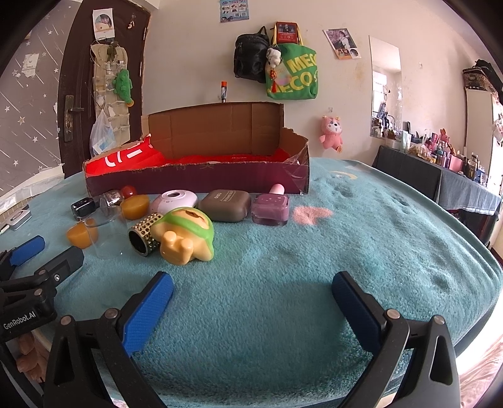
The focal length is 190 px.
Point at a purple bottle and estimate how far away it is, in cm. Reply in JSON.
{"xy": [269, 208], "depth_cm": 17.6}
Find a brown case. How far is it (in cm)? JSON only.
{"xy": [226, 206], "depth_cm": 17.9}
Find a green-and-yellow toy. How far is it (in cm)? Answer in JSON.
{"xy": [123, 84], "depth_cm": 76.6}
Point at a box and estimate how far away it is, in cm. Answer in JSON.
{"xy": [229, 128], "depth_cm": 43.6}
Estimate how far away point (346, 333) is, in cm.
7.7
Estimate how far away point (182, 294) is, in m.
0.104
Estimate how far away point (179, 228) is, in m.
0.116
